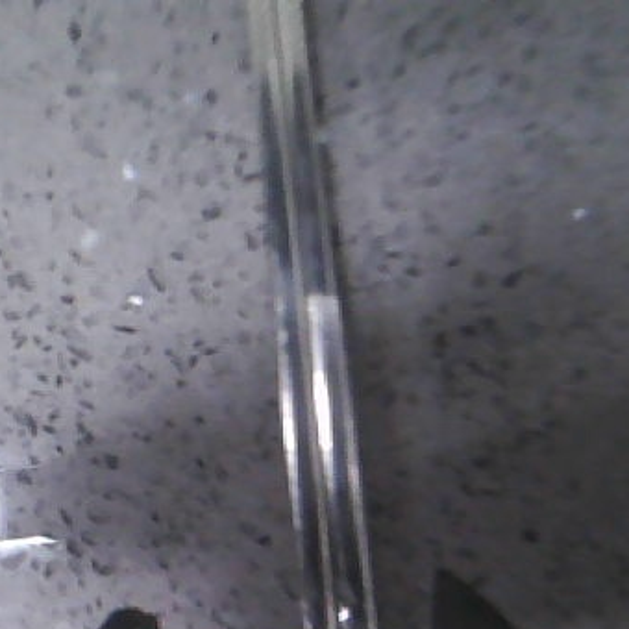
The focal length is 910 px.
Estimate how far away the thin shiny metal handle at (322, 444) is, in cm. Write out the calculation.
Real size ~ 1.2 cm
Edge pixels: (284, 448), (356, 441)
Apparent size = sqrt((356 - 284)**2 + (448 - 441)**2) = 72 px
Depth = focal length * real size / apparent size = 910 * 1.2 / 72 = 15.2 cm
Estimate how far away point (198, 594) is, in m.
0.15
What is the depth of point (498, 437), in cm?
14.7
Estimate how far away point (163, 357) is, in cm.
14.5
